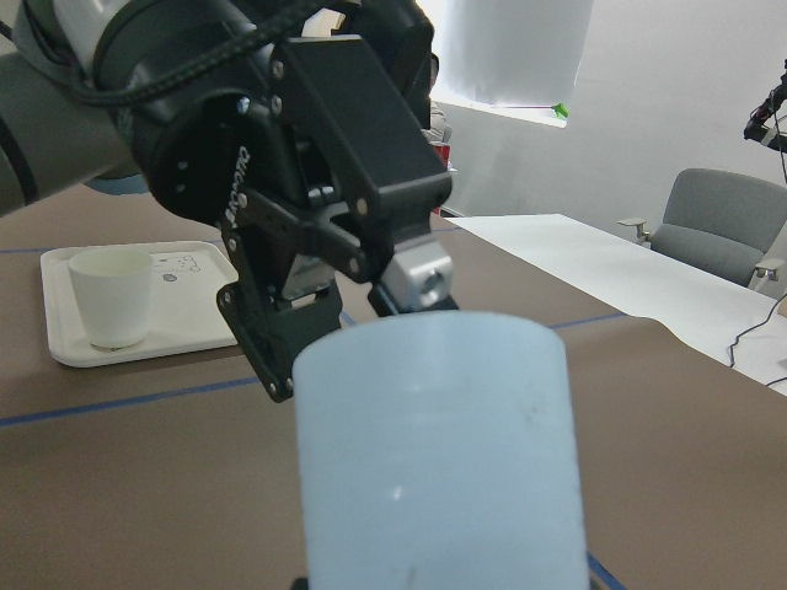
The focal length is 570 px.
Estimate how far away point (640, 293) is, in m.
1.214
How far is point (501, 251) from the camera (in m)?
1.023
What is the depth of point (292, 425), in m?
0.489
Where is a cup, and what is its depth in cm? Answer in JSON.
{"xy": [111, 277], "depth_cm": 52.3}
